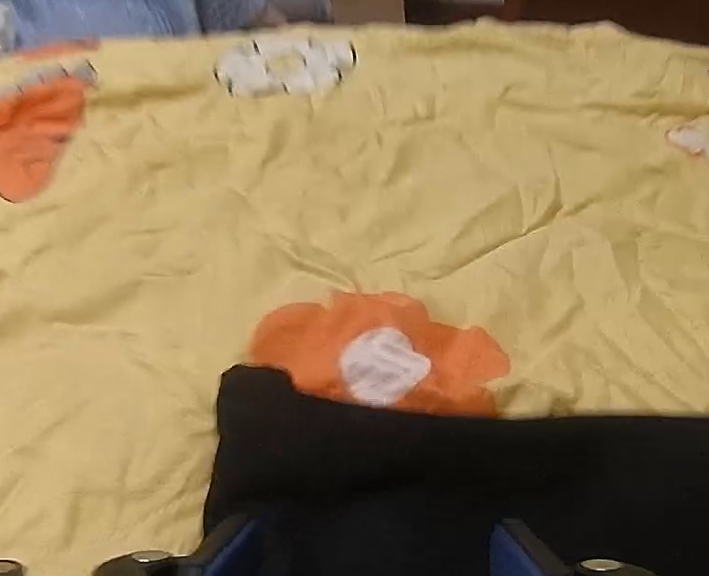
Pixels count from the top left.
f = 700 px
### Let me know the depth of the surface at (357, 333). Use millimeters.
Approx. 266 mm

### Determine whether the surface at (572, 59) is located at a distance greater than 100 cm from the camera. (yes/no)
No

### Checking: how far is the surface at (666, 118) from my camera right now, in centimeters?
Approx. 41.6 cm

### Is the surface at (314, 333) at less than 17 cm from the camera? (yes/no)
No

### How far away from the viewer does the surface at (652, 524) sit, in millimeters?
Approx. 168 mm

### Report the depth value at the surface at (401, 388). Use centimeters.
Approx. 24.5 cm

